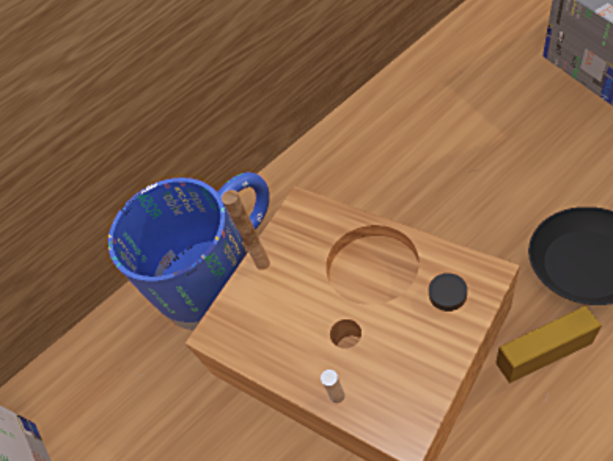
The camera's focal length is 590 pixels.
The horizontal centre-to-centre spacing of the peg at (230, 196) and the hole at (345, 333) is 7.2 cm.
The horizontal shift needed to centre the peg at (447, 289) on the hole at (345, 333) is 6.0 cm.
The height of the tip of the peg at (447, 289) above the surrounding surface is 0.7 cm.
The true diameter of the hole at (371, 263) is 5.5 cm.
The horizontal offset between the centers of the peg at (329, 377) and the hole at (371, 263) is 8.3 cm.
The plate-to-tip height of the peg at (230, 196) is 6.8 cm.
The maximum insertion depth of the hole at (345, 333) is 2.3 cm.
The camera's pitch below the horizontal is 54 degrees.
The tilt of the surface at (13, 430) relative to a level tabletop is 90 degrees.
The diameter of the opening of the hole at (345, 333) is 1.8 cm.
